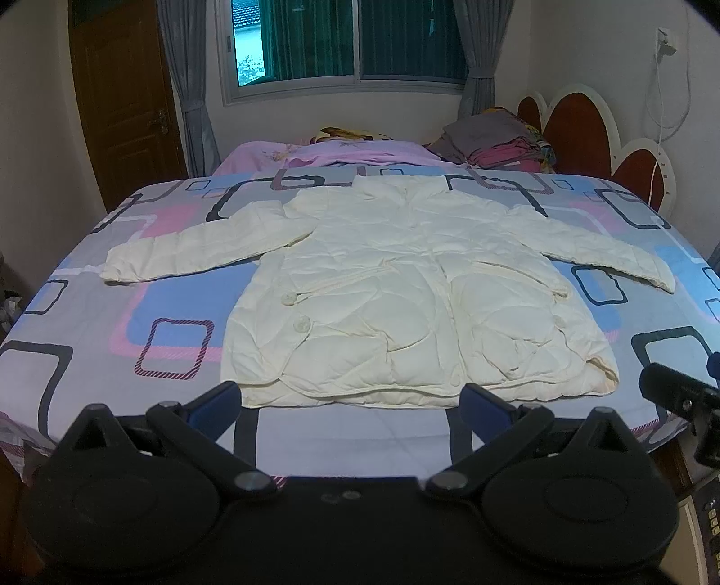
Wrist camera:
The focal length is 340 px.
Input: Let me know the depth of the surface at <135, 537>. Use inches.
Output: Around 1.5 inches.
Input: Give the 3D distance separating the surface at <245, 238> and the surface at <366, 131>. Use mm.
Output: Looks like 1765 millimetres.
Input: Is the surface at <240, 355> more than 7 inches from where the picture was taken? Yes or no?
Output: Yes.
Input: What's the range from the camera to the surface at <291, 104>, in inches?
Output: 73.7 inches, roughly.
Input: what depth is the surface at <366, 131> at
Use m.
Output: I'd estimate 2.008 metres.
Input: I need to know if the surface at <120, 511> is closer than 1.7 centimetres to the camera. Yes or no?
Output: No.
